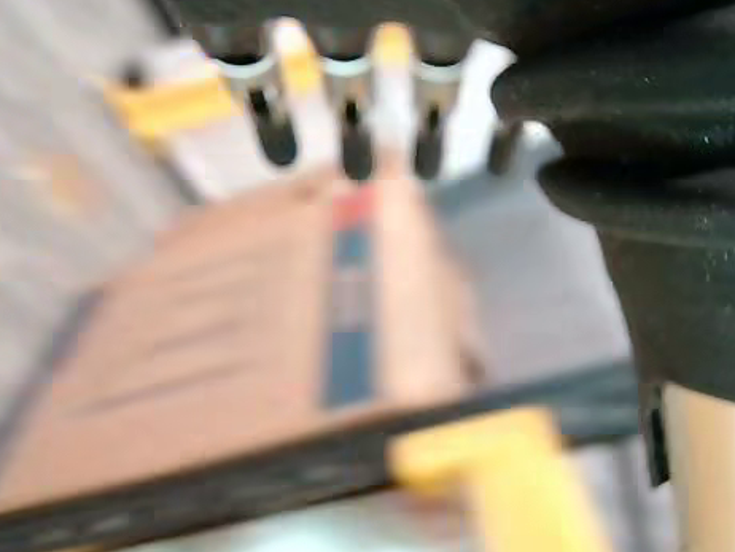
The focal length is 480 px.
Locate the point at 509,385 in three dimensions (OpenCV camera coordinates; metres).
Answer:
(0.097, 0.074, 0.326)

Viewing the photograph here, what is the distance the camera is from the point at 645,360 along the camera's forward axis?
9.3 cm

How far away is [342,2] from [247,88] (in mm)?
60

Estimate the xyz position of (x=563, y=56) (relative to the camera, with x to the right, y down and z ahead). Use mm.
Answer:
(25, -28, 60)

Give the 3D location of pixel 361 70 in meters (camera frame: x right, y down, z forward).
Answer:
(-0.001, -0.055, 0.129)

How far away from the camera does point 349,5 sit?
0.09 metres

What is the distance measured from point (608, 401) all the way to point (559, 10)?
29.5 cm

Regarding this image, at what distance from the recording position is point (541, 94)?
6.3 centimetres

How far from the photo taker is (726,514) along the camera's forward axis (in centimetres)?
9.8

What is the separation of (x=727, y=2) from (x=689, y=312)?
0.146 feet

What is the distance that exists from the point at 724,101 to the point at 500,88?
30mm

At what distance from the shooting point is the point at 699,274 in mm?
68

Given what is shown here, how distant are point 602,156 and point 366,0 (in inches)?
1.99

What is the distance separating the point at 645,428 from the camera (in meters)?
0.11

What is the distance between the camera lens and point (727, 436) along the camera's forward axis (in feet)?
0.28

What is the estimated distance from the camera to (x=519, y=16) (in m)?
0.06

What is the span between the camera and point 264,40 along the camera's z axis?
0.388 ft
